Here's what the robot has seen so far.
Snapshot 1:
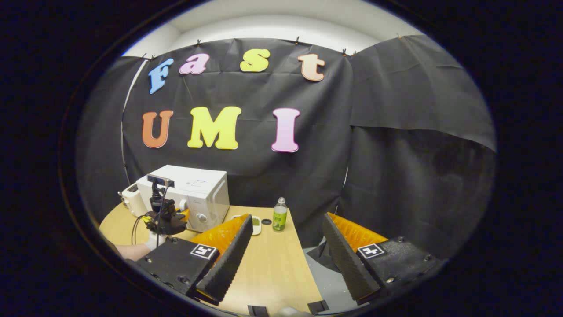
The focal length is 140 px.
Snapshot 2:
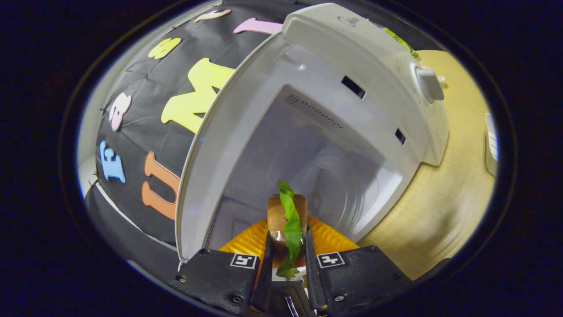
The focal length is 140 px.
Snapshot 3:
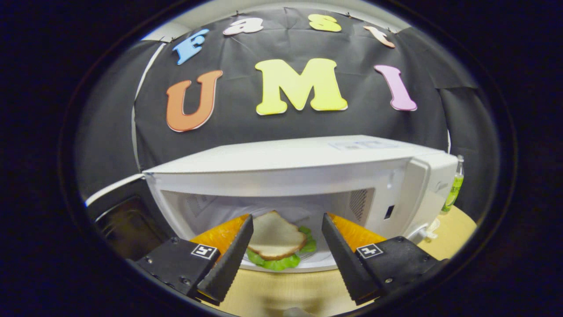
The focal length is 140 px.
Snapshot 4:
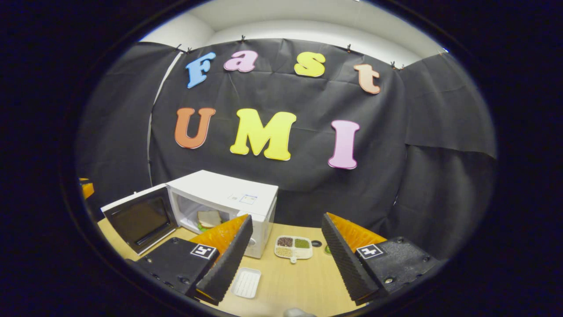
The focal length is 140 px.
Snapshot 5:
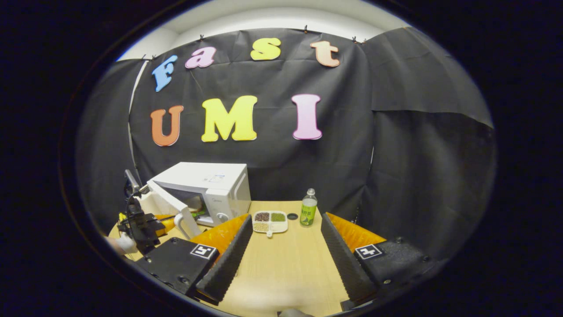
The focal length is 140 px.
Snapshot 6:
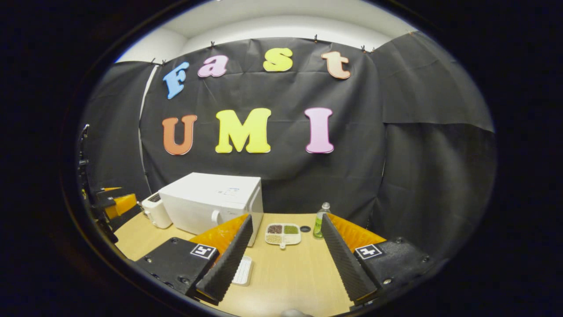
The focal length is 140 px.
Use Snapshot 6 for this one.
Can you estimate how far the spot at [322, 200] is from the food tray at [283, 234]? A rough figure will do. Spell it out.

Fifteen inches

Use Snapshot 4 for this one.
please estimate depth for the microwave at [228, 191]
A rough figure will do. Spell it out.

Nineteen inches

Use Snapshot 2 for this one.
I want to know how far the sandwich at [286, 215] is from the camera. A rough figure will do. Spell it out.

Four inches

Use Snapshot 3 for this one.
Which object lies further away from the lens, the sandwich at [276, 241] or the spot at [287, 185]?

The sandwich at [276, 241]

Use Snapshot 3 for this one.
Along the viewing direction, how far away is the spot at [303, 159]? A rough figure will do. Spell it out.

Five inches

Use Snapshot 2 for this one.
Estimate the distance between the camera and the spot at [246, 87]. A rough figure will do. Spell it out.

Three inches

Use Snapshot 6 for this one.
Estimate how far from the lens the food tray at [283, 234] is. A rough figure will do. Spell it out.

Twenty-two inches

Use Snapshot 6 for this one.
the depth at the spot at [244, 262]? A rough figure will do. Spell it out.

Thirteen inches

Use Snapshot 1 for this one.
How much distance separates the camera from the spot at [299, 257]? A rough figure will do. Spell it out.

Seventeen inches

